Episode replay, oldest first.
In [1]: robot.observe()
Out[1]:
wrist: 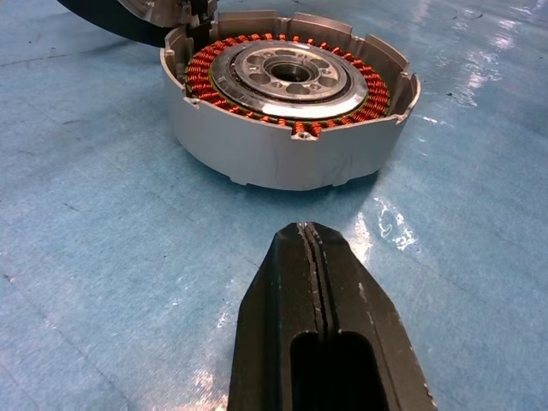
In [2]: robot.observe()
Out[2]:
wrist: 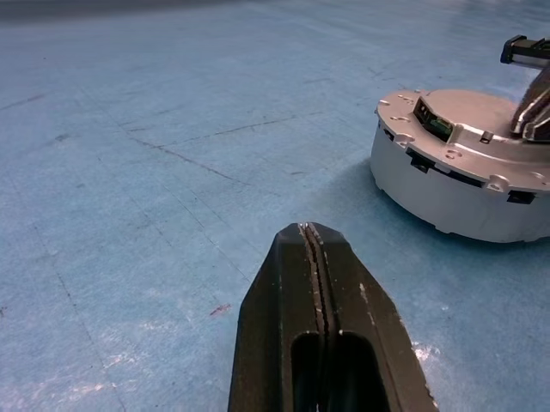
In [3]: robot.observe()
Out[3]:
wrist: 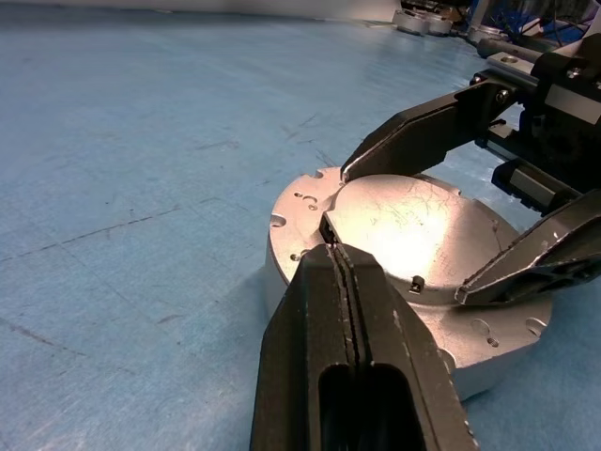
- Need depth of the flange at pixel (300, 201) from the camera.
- I'd estimate 13.5 cm.
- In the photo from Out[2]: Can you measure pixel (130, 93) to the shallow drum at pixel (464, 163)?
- Estimated: 21.9 cm.
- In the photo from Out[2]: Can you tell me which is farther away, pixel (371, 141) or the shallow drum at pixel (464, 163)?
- The more distant is pixel (371, 141).
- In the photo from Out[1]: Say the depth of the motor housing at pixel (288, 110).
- Around 11.4 cm.
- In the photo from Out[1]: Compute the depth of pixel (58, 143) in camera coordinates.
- 12.5 cm or so.
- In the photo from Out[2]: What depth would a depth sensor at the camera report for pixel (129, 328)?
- The camera is 10.9 cm from pixel (129, 328).
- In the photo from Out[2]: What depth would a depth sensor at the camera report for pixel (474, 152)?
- Its depth is about 13.8 cm.
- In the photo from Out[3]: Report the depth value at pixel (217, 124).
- I'd say 26.2 cm.
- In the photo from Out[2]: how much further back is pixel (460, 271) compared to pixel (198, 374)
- Something like 3.5 cm.
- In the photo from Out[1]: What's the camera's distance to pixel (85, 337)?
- About 8.2 cm.
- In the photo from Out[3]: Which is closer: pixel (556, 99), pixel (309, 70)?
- pixel (556, 99)
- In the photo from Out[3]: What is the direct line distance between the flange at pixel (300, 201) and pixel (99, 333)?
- Somewhere around 7.9 cm.
